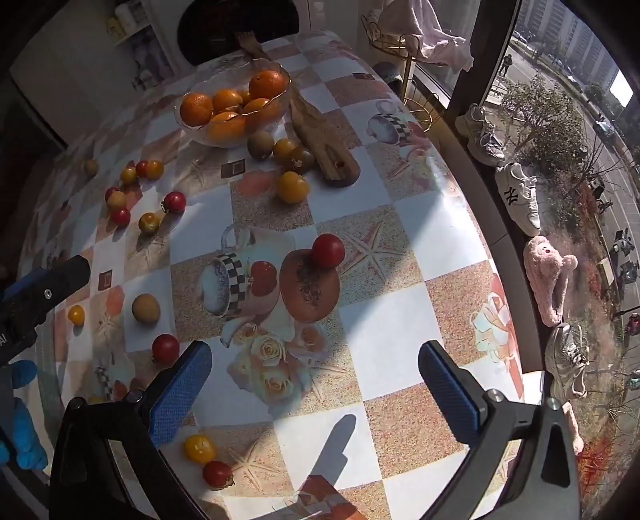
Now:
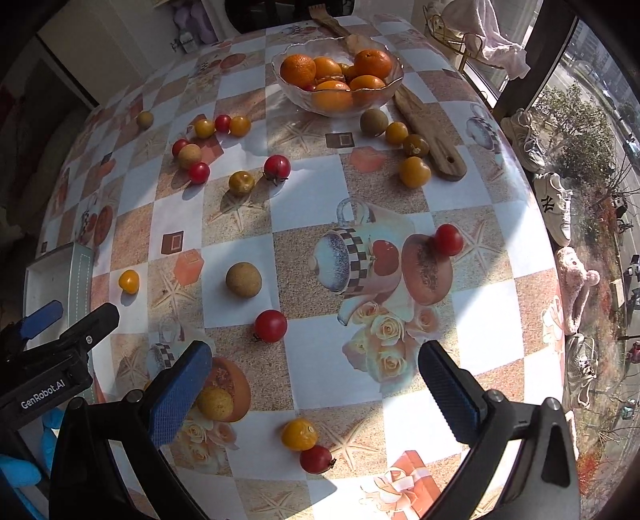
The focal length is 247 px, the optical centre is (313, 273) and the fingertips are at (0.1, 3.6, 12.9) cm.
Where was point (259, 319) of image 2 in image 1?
[154, 343]
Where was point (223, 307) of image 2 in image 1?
[137, 334]
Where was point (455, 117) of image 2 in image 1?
[356, 119]
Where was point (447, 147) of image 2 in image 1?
[339, 152]
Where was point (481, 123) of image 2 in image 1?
[387, 118]
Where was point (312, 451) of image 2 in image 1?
[211, 466]
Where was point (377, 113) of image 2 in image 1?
[259, 135]
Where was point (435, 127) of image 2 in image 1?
[328, 135]
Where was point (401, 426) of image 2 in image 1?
[297, 449]
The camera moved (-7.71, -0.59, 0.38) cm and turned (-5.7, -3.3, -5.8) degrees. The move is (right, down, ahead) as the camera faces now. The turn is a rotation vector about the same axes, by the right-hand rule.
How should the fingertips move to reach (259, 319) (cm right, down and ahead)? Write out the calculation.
Match in image 1: (154, 343)
Lens distortion: too large to triangulate
Estimated depth: about 15.6 cm
Right of the camera: about -3.6 cm
Down from the camera: about 3.0 cm
Offset = (right, down, depth) - fingertips = (-3.6, 3.0, 15.6) - (0.1, 3.6, 12.9) = (-3.7, -0.6, 2.7) cm
Between the fingers? no
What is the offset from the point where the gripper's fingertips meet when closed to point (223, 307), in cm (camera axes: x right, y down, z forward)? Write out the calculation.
Match in image 1: (137, 334)
Lens distortion: too large to triangulate
Estimated depth: about 17.7 cm
Right of the camera: about -6.9 cm
Down from the camera: about 2.6 cm
Offset = (right, down, depth) - fingertips = (-6.9, 2.6, 17.7) - (0.1, 3.6, 12.9) = (-7.0, -1.0, 4.8) cm
Between the fingers? no
